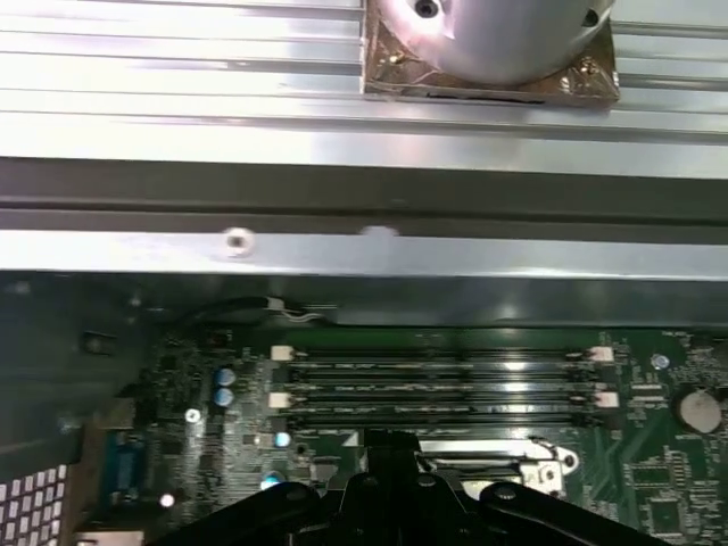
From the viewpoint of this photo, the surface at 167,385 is 21.3cm away.
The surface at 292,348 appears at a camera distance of 20.5cm.
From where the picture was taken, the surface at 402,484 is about 11.3cm away.
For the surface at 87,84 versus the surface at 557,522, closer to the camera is the surface at 557,522.
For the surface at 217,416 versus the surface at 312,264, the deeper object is the surface at 217,416.
